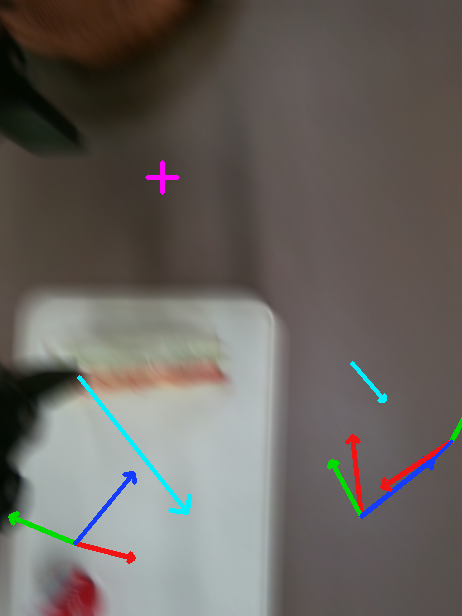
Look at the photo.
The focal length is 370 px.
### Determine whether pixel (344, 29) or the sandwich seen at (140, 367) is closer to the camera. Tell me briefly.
The sandwich seen at (140, 367), it seems.

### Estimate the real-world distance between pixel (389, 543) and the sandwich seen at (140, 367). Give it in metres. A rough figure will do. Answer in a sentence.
They're about 0.25 m apart.

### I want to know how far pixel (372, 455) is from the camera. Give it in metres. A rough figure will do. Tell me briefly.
0.32 m.

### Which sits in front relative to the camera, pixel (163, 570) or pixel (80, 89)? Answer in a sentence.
It's pixel (163, 570).

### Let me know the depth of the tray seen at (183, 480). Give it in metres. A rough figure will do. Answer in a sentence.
It's 0.35 m away.

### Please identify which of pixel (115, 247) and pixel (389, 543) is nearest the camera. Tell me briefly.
Pixel (389, 543).

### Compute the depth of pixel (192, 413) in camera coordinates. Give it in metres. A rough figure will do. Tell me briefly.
Close to 0.35 m.

